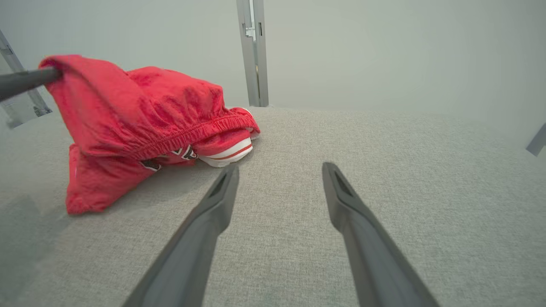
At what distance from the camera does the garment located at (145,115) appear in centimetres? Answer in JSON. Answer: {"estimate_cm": 20.3}
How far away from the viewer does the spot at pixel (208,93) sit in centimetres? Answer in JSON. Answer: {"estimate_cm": 23.2}
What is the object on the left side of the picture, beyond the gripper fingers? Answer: A crumpled red garment
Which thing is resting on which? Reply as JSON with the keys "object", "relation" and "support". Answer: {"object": "red garment", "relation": "on", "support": "grey textured surface"}
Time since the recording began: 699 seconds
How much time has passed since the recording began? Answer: 699 seconds
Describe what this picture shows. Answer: Two dark gripper fingers point over a grey textured surface where a crumpled red garment with white trim lies at the left, with a dark rod-like part touching its upper corner.
